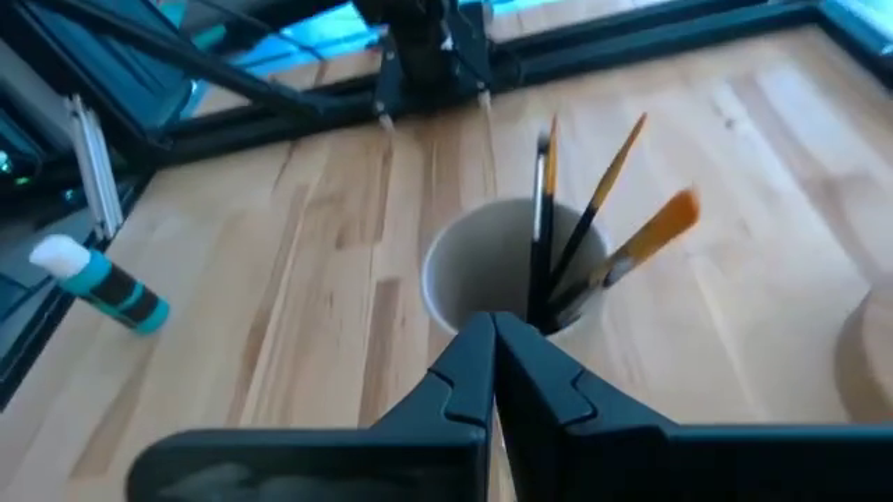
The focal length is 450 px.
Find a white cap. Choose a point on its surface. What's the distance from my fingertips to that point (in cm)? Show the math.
Where the fingertips would meet: at (498, 327), depth ≈ 10.9 cm
White cap: at (60, 255), depth ≈ 31.8 cm
Ahead = object depth − fingertip depth = 31.8 − 10.9 = 20.9 cm
Right of the fingertips ≈ -29.2 cm
Down from the fingertips ≈ -1.5 cm
Straight-line distance = √(ahead² + right² + down²) = √(20.9² + (-29.2)² + (-1.5)²) = 35.9 cm
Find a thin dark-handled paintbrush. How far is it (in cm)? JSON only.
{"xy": [537, 243], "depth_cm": 21.9}
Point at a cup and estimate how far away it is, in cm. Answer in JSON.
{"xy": [476, 265], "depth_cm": 23.3}
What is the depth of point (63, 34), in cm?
44.5
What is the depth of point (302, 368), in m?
0.320
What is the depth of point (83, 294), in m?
0.335
